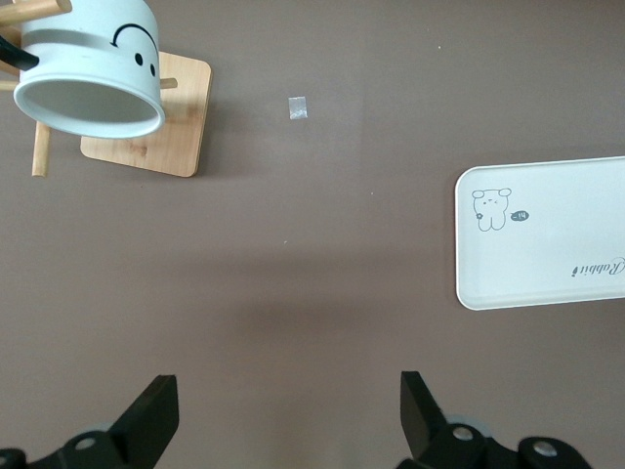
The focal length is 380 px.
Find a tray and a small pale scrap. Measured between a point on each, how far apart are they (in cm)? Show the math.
Tray: pixel (541, 225), depth ≈ 57.1 cm
Small pale scrap: pixel (298, 109), depth ≈ 53.5 cm
Offset in the image plane ≈ 40.2 cm
Depth offset = 57.1 − 53.5 = 3.6 cm
Distance = √(offset in the image plane² + depth offset²) = √(40.2² + 3.6²) = 40.4 cm
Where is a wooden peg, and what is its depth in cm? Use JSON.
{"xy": [42, 134], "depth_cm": 30.0}
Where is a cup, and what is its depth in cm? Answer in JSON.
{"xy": [88, 61], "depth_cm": 24.1}
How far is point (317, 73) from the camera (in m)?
0.529
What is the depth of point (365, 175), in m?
0.552
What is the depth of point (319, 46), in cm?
52.3
